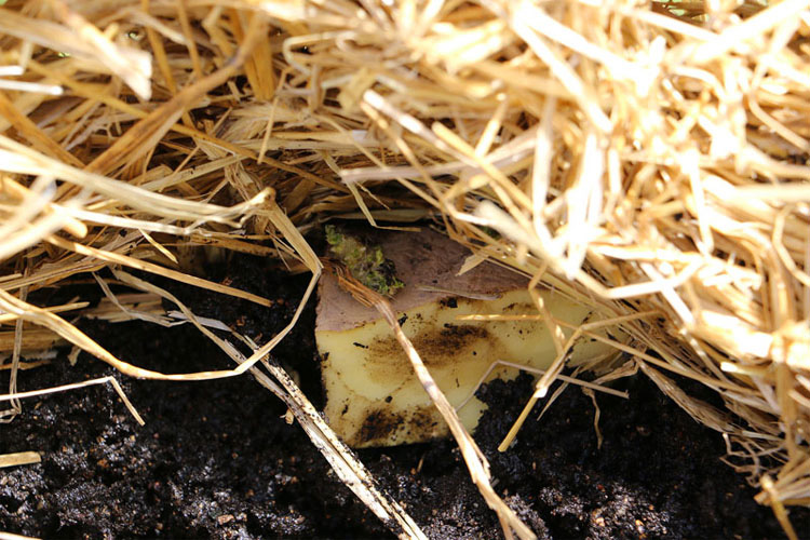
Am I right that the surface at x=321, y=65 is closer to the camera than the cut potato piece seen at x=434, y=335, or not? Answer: Yes
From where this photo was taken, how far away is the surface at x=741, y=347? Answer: ~16.2 centimetres
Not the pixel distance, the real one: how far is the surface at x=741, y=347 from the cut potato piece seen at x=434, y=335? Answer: ~5.6 centimetres
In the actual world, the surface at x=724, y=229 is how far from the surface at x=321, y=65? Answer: ~6.7 centimetres
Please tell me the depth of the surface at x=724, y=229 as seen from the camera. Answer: ~16.5 centimetres
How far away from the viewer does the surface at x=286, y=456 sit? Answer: ~19.5 centimetres
